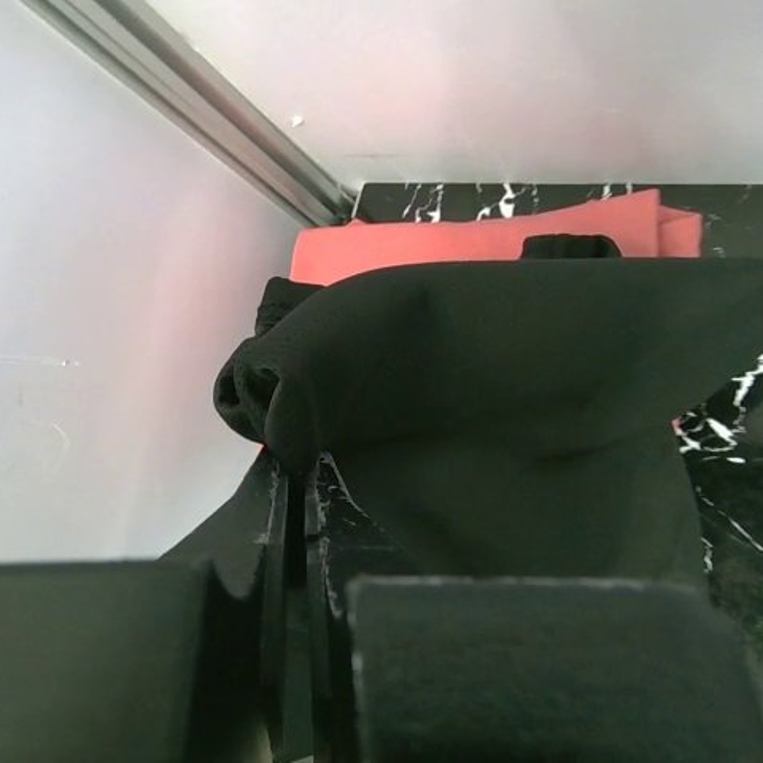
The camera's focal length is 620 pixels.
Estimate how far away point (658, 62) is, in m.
0.263
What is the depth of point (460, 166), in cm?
40.1
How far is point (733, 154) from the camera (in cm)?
31.2
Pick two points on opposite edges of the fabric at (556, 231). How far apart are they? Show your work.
True size ≈ 25.3 cm
Endpoints: (294, 251), (701, 221)
Size in pixels = √((701 - 294)² + (251 - 221)²) = 408 px
